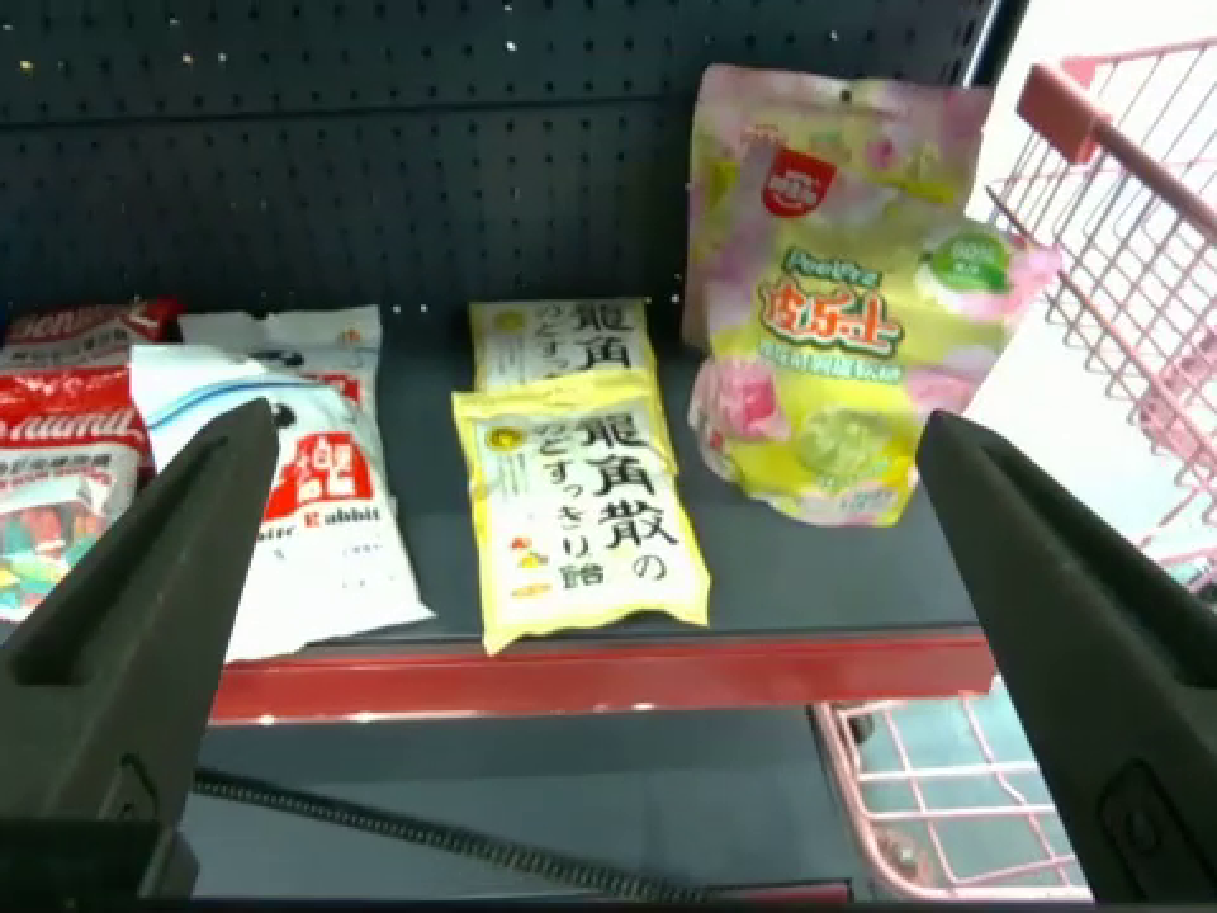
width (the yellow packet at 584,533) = 4.5 in.
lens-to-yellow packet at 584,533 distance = 18.0 in.
